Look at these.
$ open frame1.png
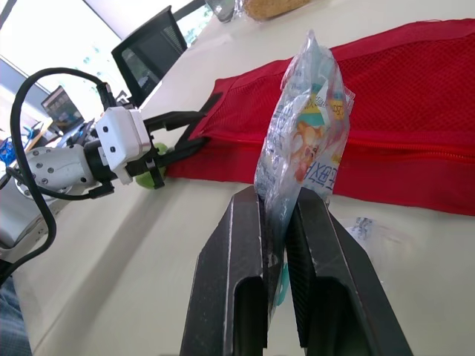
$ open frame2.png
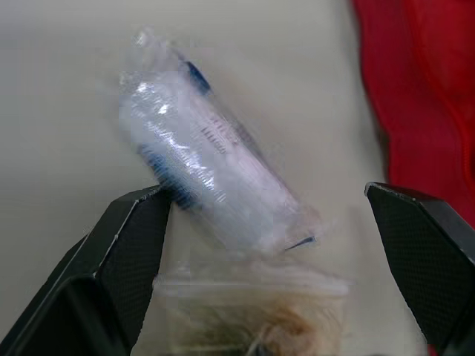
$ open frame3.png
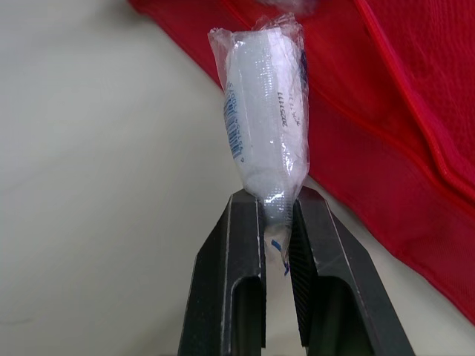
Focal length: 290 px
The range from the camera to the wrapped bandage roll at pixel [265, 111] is 83 mm.
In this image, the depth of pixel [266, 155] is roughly 81 mm.
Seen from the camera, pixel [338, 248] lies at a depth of 64 mm.
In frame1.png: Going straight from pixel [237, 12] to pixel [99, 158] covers 488 mm.
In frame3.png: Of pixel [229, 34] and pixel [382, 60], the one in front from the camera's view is pixel [229, 34].
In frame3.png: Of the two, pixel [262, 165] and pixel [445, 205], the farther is pixel [445, 205].
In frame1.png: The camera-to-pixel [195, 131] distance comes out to 393 mm.
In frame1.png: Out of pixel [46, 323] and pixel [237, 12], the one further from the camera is pixel [237, 12].
